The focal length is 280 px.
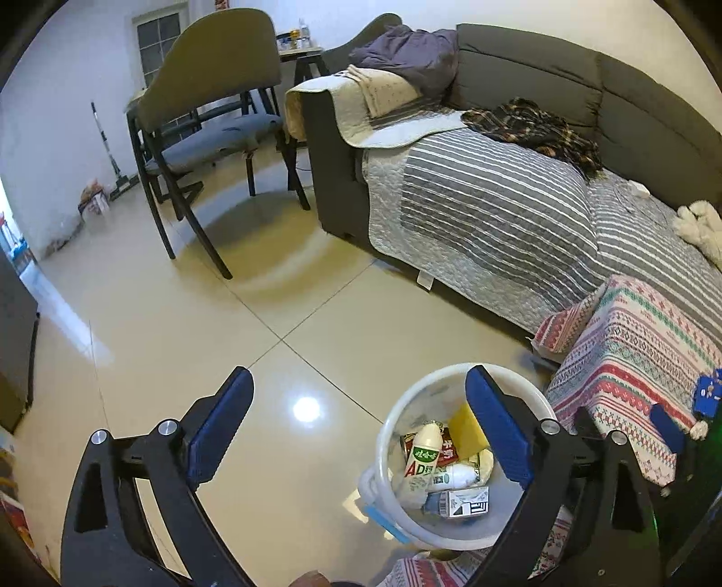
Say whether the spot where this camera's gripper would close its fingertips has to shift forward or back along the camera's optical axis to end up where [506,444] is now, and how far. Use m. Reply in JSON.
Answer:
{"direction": "back", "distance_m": 0.057}

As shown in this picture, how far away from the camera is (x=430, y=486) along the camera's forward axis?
0.276 metres

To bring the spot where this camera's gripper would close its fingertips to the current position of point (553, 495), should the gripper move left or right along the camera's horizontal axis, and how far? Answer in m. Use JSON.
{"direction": "right", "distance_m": 0.046}

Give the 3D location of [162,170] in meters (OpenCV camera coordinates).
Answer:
(-0.549, -0.345, 0.567)

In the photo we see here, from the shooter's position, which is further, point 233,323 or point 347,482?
point 233,323

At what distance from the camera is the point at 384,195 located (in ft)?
2.048

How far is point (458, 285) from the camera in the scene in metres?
0.631

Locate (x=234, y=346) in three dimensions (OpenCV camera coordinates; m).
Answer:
(-0.329, 0.133, 0.662)

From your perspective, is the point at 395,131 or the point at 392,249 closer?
the point at 395,131

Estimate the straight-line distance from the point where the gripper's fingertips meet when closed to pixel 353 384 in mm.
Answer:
479

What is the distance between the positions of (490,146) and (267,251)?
756mm

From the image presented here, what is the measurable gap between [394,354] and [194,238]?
3.230 ft

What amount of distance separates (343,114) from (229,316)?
61.6 centimetres

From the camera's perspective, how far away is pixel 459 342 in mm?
629

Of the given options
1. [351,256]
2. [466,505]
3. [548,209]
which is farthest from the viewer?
[351,256]

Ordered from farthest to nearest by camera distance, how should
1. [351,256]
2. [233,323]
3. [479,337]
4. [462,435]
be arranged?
[351,256], [233,323], [479,337], [462,435]

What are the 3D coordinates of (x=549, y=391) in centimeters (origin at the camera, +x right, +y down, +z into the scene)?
(33.5, 17.0, 39.0)

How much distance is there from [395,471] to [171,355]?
68.1 cm

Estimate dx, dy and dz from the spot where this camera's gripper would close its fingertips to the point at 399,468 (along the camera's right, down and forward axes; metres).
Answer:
(0.049, 0.190, 0.178)

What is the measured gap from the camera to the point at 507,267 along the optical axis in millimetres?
505

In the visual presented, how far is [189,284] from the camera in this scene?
839 millimetres

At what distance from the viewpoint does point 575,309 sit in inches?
15.34

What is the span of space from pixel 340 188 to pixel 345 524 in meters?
0.808

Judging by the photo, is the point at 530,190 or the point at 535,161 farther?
the point at 535,161

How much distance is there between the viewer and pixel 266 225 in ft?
3.383

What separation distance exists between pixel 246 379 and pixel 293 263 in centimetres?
78.8

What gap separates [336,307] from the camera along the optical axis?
727mm
